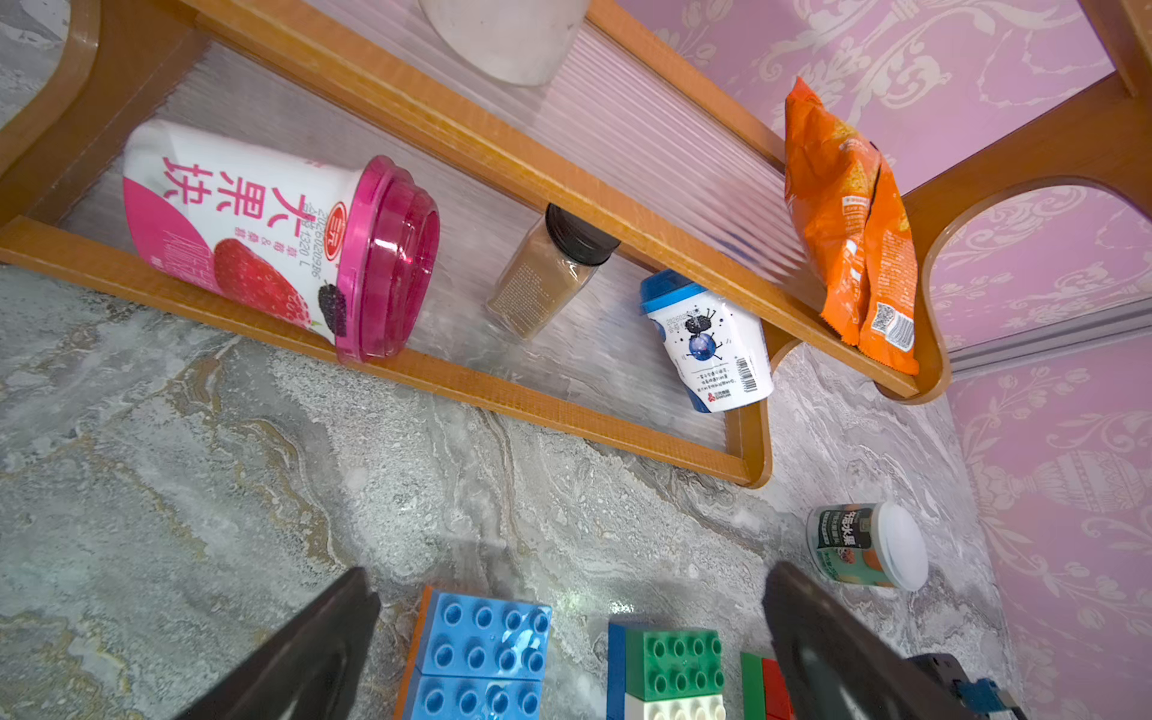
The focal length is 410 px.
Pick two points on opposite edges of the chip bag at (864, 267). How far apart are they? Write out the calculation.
Actual span ~ 17.3 cm
Edge pixels: (808, 85), (896, 370)
Span in pixels = sqrt((896 - 808)**2 + (370 - 85)**2) = 298 px
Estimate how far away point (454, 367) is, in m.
0.26
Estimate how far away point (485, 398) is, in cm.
25.8
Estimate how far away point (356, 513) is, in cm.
22.6
